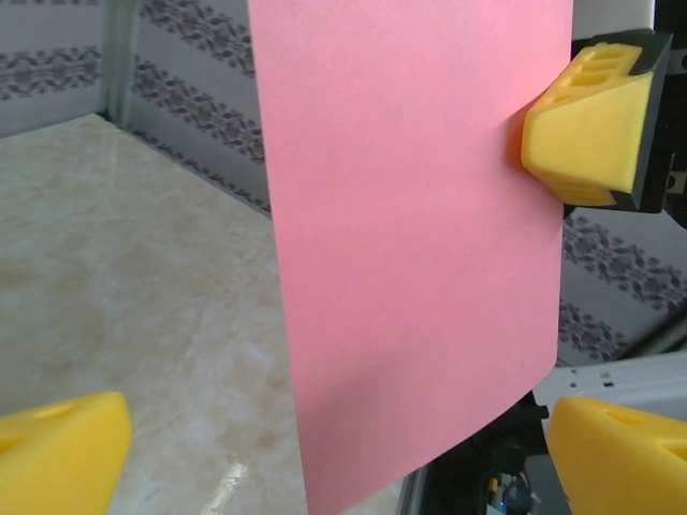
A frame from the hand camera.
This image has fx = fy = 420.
Query: Can you see whether pixel (115, 53) or pixel (556, 83) is farther from the camera?
A) pixel (115, 53) B) pixel (556, 83)
Result: A
Query: What's the 3D distance pixel (437, 253) to pixel (115, 53)?
A) 790 mm B) 1364 mm
Result: A
Query: How far does the camera sit from pixel (478, 207)?
A) 127 mm B) 87 mm
Result: A
Query: Let me know the depth of pixel (482, 133).
A) 37 mm B) 20 mm C) 120 mm D) 66 mm
Result: C
Query: Taking 230 mm as the threshold, is pixel (448, 23) beyond it from the camera?
A) No B) Yes
Result: A
